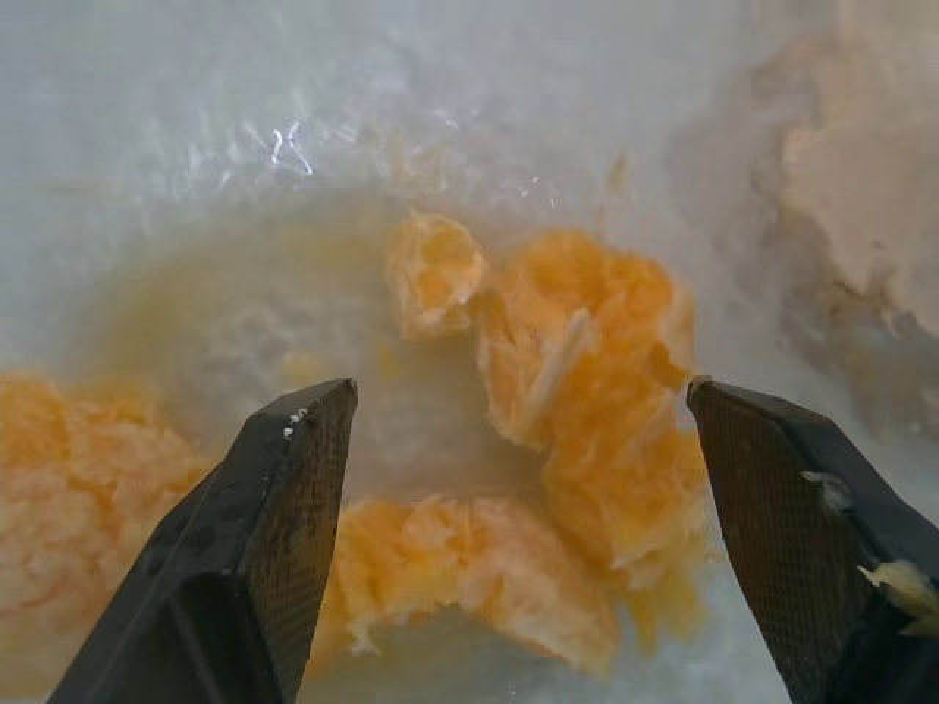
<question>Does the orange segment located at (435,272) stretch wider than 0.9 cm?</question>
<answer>yes</answer>
